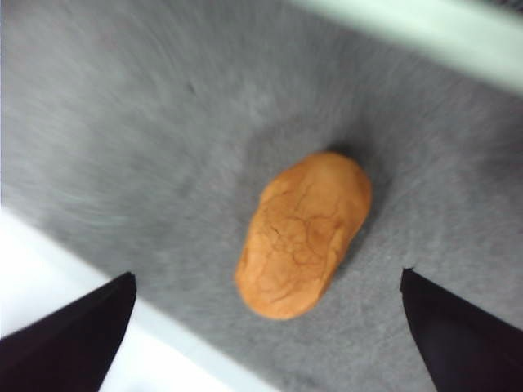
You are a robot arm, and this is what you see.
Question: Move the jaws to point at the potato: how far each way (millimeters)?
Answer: right 19, up 2

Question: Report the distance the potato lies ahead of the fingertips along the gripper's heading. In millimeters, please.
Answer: 52

